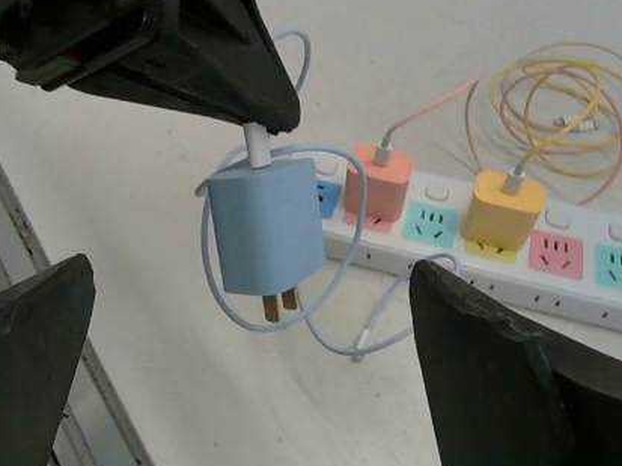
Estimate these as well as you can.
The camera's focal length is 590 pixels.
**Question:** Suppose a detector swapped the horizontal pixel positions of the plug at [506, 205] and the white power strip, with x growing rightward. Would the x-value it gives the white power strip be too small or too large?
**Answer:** too small

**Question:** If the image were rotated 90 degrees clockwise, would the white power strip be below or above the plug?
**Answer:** below

